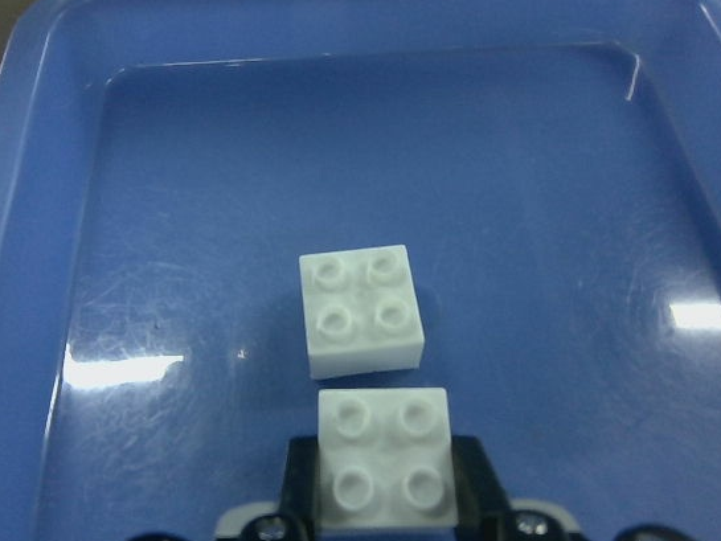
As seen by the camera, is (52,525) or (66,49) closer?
(52,525)

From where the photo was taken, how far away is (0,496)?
155 millimetres

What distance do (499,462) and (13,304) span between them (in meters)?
0.14

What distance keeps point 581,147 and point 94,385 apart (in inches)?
7.32

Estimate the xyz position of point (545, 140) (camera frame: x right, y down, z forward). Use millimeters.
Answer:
(69, -49, 230)

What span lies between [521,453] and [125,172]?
0.16 m

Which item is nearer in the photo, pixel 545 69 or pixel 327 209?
pixel 327 209

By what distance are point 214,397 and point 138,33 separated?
14.9 centimetres

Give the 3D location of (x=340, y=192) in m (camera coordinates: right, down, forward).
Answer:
(-0.007, -0.028, 0.216)

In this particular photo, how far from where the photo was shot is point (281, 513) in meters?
0.12

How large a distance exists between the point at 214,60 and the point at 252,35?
19mm

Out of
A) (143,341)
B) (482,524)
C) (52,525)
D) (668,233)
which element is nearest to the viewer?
(482,524)

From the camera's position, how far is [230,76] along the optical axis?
0.800ft

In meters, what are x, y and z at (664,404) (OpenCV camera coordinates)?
(0.088, 0.039, 0.180)

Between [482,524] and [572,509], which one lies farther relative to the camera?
[572,509]

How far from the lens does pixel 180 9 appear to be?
230mm

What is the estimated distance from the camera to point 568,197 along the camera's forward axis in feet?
0.71

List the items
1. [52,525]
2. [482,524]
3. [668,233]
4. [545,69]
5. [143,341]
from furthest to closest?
[545,69], [668,233], [143,341], [52,525], [482,524]

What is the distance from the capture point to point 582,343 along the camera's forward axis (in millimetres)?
189

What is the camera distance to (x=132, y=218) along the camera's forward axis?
209 millimetres

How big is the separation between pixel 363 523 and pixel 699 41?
0.21 m

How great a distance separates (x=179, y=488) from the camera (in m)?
0.17

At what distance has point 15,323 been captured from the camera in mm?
171
